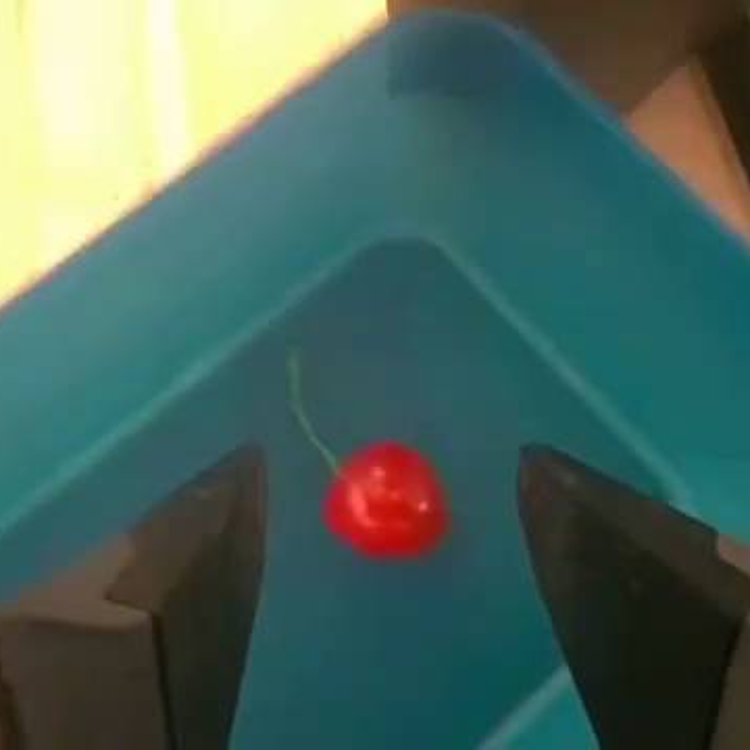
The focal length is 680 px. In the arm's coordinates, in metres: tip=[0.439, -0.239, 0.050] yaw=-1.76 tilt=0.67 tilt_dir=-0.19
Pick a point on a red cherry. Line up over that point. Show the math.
Red cherry: pixel (380, 501)
Going straight down, the gripper lands at: (360, 522)
Gap right in the picture: about 0.004 m
Gap up in the picture: about 0.005 m
Picture right, in the arm's axes = (cos(yaw), sin(yaw)) = (cos(-1.76), sin(-1.76)) = (-0.188, -0.982)
Picture up, in the arm's axes = (-sin(yaw), cos(yaw)) = (0.982, -0.188)
Move = gap right * picture right + gap up * picture up = 0.004 * (-0.188, -0.982) + 0.005 * (0.982, -0.188) = (0.004, -0.005) m
New position = tip + move = (0.439, -0.239) + (0.004, -0.005) = (0.443, -0.244) m
Length of the move = sqrt(0.004^2 + (-0.005)^2) = 0.006 m
Lined up before moving (within 0.02 m)? 0.006 < 0.02, so yes
